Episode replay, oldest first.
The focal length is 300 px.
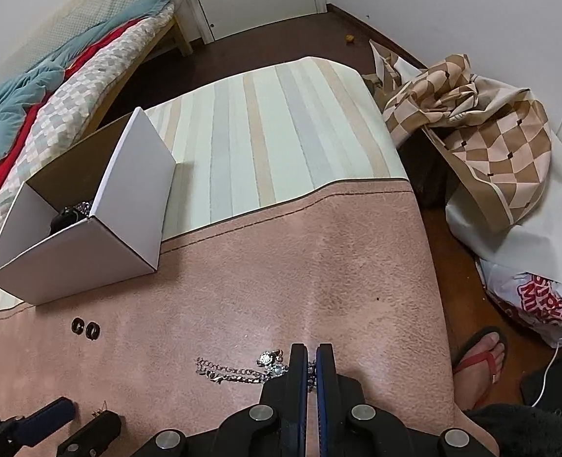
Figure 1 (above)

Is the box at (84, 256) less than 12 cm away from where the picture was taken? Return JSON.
{"answer": false}
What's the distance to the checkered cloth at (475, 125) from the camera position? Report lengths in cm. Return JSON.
{"answer_cm": 51.7}
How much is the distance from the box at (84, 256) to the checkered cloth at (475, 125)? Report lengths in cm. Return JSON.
{"answer_cm": 68.2}
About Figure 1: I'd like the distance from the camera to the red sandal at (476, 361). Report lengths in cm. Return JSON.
{"answer_cm": 41.6}
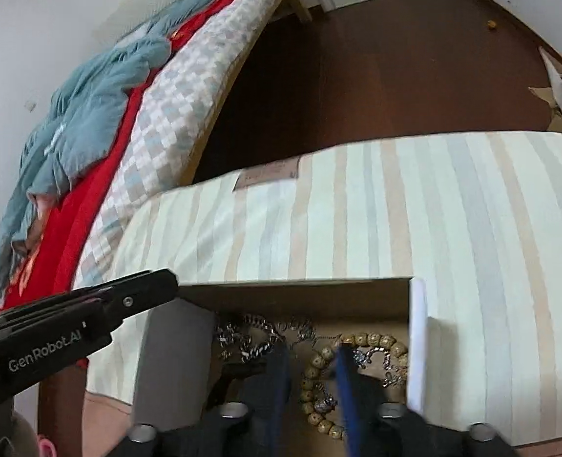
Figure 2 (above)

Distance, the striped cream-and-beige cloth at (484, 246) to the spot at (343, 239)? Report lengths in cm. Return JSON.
{"answer_cm": 10.6}
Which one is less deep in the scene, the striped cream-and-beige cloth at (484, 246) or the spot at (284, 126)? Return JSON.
{"answer": "striped cream-and-beige cloth at (484, 246)"}
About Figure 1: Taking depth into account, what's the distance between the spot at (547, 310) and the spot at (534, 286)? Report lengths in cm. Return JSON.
{"answer_cm": 5.1}
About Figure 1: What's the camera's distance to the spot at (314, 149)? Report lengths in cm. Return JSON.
{"answer_cm": 23.1}
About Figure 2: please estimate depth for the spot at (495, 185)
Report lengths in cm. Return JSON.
{"answer_cm": 18.4}
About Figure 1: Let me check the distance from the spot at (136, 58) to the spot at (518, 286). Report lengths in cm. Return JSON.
{"answer_cm": 140.7}
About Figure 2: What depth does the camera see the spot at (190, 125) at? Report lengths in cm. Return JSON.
{"answer_cm": 54.2}
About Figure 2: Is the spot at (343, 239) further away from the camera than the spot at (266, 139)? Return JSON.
{"answer": false}
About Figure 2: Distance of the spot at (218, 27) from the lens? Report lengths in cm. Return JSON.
{"answer_cm": 79.0}
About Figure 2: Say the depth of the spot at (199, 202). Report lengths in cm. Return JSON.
{"answer_cm": 34.5}
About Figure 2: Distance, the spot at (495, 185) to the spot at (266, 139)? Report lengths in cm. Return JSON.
{"answer_cm": 101.5}
